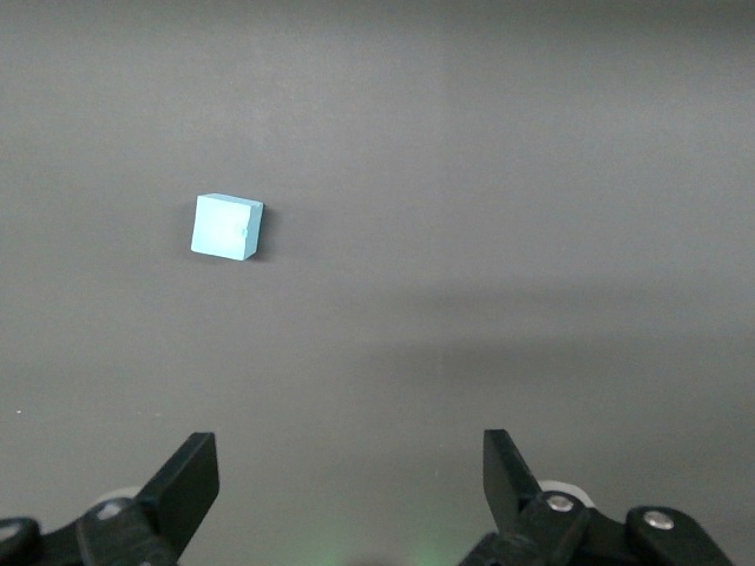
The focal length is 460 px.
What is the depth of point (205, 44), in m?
0.503
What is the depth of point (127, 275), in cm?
56.2
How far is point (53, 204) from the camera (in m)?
0.541
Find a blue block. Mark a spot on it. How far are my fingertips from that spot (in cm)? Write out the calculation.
Where the fingertips would meet: at (352, 460), depth ≈ 16.4 cm
Blue block: at (227, 221), depth ≈ 49.5 cm
Forward = object depth - fingertip depth = 49.5 - 16.4 = 33.1 cm
Right of the fingertips ≈ -15.7 cm
Down from the fingertips ≈ -13.5 cm
Distance = √(forward² + right² + down²) = √(33.1² + (-15.7)² + (-13.5)²) = 39.0 cm
